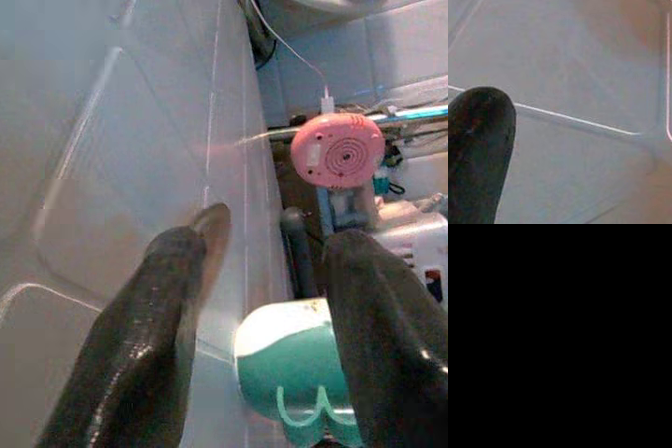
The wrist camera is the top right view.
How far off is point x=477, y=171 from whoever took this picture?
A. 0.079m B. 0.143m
A. 0.079m
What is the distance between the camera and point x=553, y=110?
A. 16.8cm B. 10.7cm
A. 16.8cm
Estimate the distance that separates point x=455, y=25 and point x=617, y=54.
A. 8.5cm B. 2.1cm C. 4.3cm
A. 8.5cm
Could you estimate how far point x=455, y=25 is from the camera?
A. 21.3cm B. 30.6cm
A. 21.3cm
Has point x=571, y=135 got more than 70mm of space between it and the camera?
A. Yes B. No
A. Yes
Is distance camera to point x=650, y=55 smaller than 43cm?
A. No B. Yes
B. Yes
